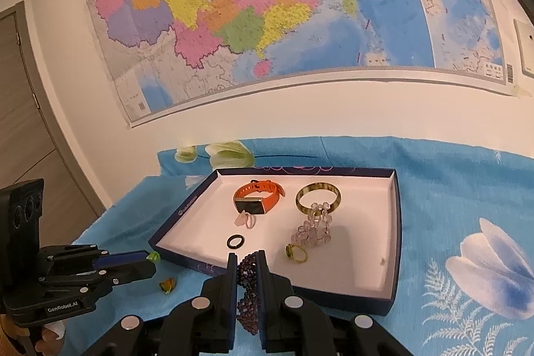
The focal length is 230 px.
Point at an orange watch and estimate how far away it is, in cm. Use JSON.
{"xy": [256, 205], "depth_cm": 30.1}
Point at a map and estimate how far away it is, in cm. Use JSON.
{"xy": [188, 23], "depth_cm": 32.2}
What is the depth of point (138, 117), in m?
0.587
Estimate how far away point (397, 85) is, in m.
0.235
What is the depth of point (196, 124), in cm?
48.9
